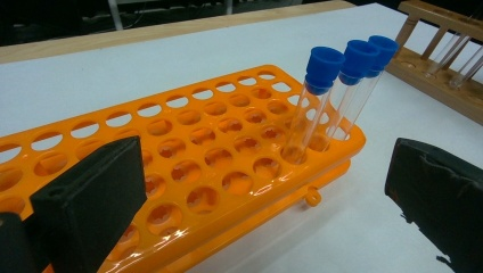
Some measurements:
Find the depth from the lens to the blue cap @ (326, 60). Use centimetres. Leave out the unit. 11.4
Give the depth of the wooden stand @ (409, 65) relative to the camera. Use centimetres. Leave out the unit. 34.6
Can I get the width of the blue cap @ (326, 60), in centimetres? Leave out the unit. 1.5
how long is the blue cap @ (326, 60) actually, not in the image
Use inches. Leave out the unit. 0.9
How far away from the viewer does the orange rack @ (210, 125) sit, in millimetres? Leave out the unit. 180
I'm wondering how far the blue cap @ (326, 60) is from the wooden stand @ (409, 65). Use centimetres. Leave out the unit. 31.2
